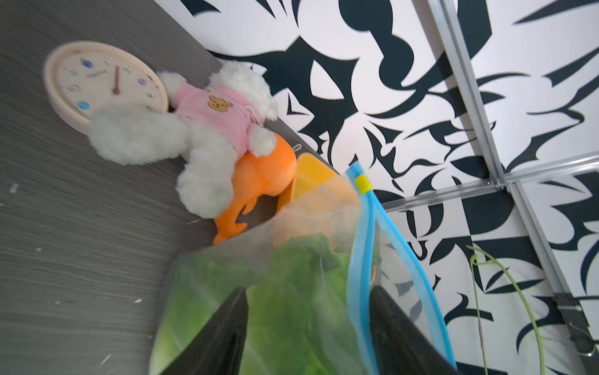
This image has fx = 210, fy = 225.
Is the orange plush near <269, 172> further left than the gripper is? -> yes
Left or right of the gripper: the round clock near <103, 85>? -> left
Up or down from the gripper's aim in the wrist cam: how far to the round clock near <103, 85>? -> up: 6.8 centimetres
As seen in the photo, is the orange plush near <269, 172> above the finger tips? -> yes
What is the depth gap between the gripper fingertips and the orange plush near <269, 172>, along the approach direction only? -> approx. 29.1 centimetres
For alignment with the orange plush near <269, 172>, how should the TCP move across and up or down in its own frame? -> left: 6.7 centimetres and down: 7.6 centimetres
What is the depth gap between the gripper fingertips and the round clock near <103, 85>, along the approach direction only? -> approx. 24.3 centimetres
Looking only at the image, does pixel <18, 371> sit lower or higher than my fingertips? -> lower
